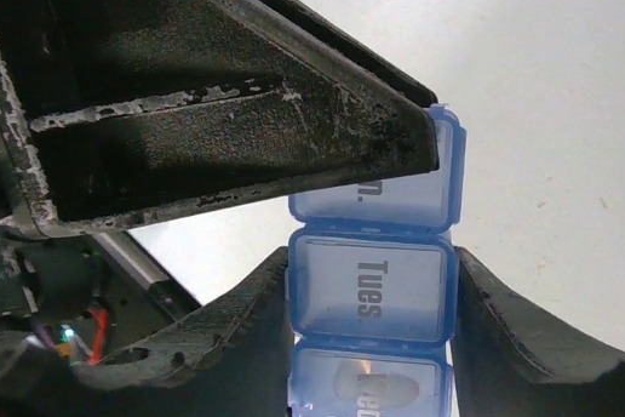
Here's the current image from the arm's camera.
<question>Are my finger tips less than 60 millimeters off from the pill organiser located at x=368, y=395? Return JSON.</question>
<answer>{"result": true}</answer>
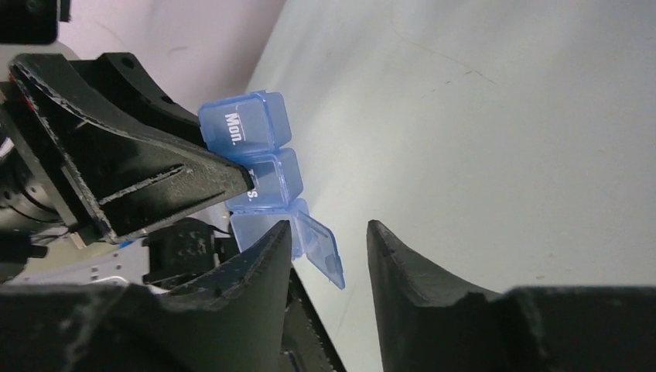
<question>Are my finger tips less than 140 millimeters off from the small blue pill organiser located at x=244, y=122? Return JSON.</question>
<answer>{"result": true}</answer>
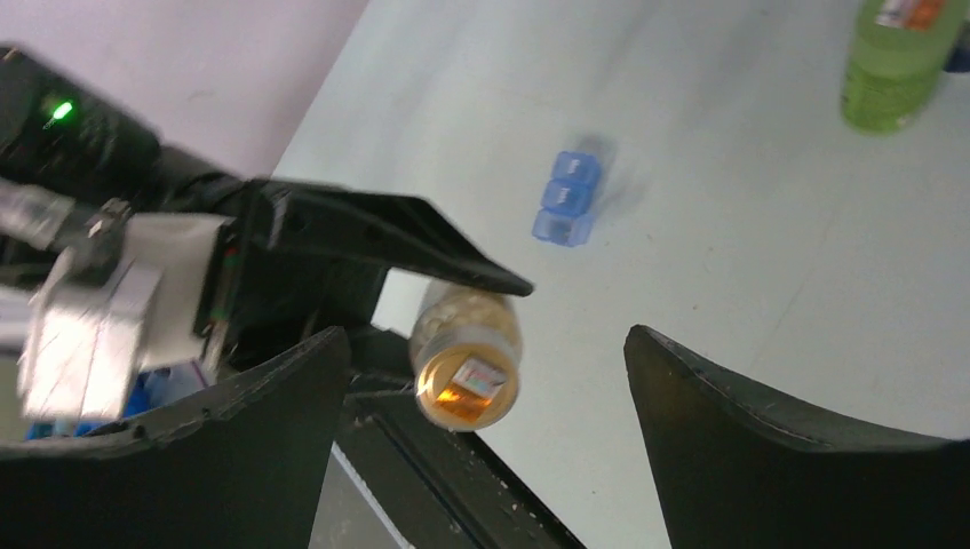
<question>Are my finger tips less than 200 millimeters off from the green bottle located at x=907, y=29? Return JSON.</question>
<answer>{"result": false}</answer>
